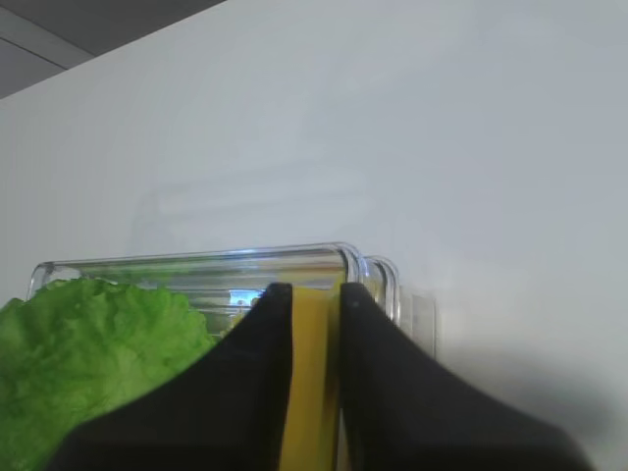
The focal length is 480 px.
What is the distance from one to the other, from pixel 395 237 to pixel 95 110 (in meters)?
0.32

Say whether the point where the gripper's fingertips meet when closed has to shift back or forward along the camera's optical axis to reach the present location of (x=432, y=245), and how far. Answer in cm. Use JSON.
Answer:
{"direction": "forward", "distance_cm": 8.0}

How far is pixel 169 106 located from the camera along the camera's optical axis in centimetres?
34.8

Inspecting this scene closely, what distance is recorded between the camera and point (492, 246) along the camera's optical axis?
18.8cm

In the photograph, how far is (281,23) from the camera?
29.7 centimetres

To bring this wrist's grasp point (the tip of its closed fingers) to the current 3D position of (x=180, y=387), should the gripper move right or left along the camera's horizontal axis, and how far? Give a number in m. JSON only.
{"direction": "left", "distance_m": 0.019}

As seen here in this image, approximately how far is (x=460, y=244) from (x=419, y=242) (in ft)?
0.06

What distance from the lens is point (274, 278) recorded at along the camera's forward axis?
8.11 inches

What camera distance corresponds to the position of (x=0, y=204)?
0.48 m

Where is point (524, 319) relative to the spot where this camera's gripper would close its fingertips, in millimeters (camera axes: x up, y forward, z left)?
(-11, 52, -76)

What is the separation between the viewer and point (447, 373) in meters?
0.08

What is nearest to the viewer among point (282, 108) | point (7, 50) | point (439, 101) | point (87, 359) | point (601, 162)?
point (601, 162)

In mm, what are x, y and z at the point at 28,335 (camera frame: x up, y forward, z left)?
(-54, 229, 137)

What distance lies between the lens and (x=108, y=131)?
15.38 inches

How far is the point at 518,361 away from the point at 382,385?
0.401ft

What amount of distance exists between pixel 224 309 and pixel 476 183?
0.417 ft

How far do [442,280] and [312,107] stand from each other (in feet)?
0.40

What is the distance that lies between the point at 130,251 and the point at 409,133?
21.2 cm

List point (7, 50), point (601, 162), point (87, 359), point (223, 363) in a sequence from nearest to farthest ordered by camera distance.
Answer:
point (223, 363), point (601, 162), point (87, 359), point (7, 50)

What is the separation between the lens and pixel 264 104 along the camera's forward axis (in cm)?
28.8

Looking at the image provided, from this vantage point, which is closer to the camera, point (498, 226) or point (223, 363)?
point (223, 363)

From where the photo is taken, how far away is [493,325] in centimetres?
18.1

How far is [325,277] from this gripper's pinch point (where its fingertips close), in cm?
5.1

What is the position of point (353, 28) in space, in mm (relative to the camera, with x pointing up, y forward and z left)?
(104, 260, -20)

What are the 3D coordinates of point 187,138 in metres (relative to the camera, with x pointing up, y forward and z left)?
(0.055, 0.325, 0.087)

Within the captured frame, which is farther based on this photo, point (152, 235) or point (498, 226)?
point (152, 235)

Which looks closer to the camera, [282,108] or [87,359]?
[87,359]
